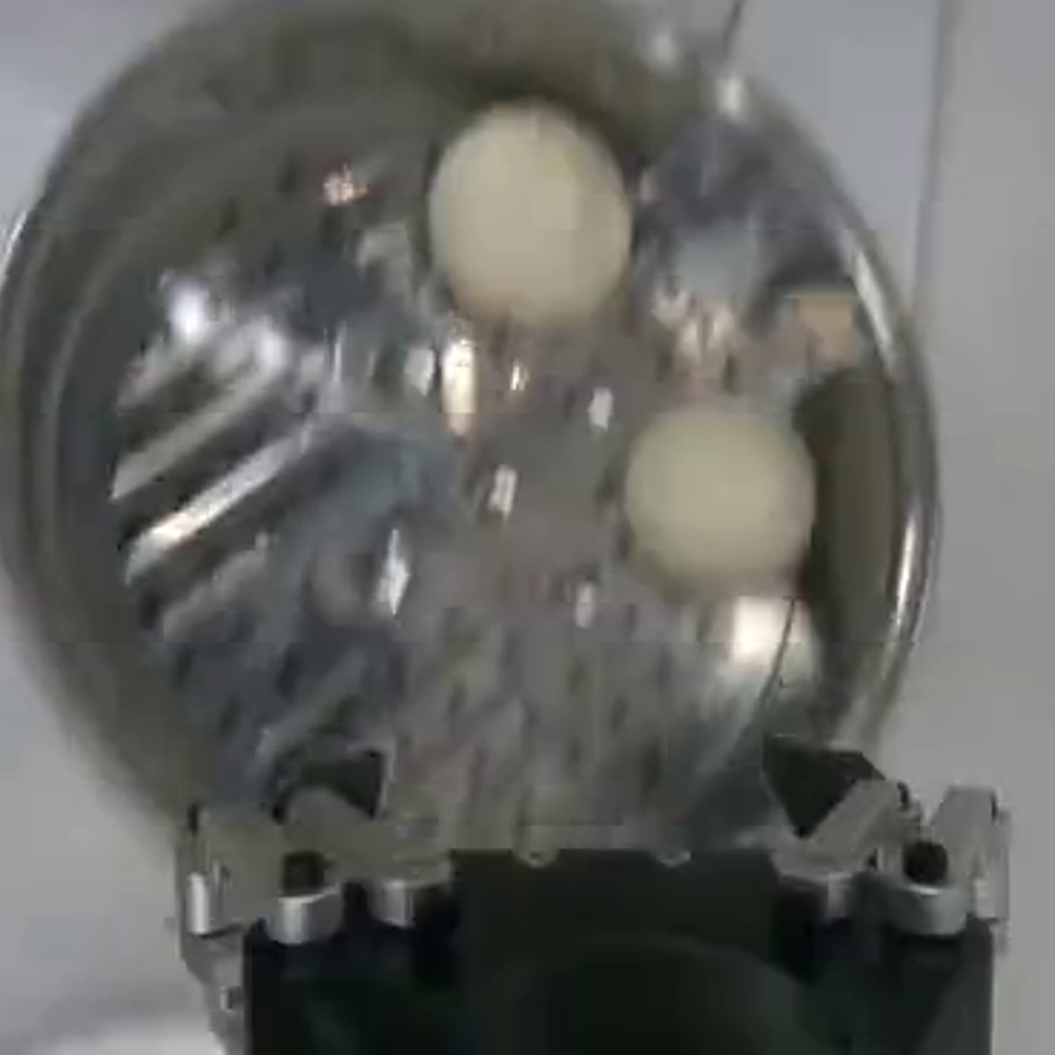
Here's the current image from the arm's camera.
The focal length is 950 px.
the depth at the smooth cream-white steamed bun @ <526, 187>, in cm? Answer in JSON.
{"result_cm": 31.4}
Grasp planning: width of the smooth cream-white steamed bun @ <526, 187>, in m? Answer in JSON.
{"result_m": 0.070}
